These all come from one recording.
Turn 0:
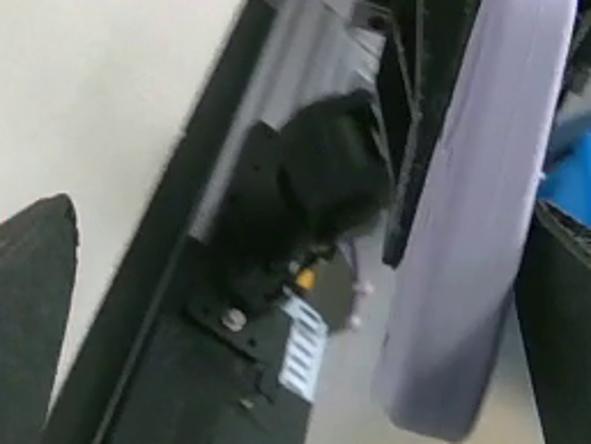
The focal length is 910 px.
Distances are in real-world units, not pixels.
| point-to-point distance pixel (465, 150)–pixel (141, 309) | 47.5 cm |
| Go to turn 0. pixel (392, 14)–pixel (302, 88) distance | 53.6 cm |
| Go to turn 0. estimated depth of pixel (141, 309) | 59.0 cm |
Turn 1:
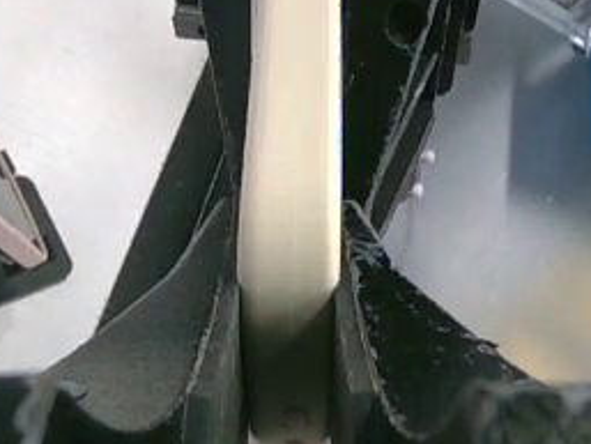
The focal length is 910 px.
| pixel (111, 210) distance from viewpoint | 57.6 cm |
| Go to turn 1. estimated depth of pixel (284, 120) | 11.7 cm |
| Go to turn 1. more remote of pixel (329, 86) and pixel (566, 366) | pixel (566, 366) |
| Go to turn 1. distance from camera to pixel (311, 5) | 12.5 cm |
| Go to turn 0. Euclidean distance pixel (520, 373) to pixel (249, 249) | 31.5 cm |
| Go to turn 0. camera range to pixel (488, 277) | 13.3 cm |
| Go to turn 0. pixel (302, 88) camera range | 80.2 cm |
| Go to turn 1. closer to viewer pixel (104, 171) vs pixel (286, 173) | pixel (286, 173) |
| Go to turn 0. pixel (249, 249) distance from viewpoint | 64.6 cm |
